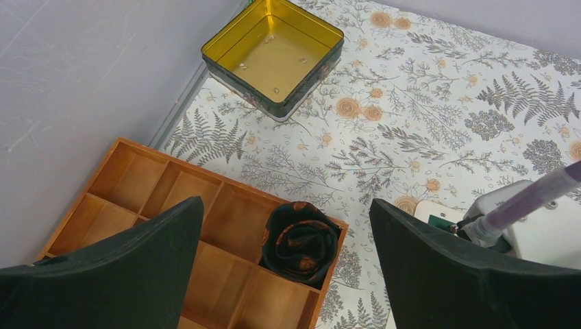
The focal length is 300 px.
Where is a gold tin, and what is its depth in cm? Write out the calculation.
Location: (271, 55)
Edges: (231, 21), (318, 82)
Size in the image = sqrt((318 - 231)**2 + (82 - 21)**2) = 106 px
True size ~ 18.4 cm
Depth = focal length * true size / size in the image = 300 * 18.4 / 106 = 52.1 cm
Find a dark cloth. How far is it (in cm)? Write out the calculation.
Location: (301, 232)
Edges: (265, 225), (333, 259)
Size in the image = sqrt((333 - 265)**2 + (259 - 225)**2) = 76 px
True size ~ 8.7 cm
Depth = focal length * true size / size in the image = 300 * 8.7 / 76 = 34.3 cm
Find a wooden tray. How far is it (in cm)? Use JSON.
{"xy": [240, 297], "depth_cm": 34.3}
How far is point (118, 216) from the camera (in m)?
0.416
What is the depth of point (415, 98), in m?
0.481
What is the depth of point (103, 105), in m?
0.389
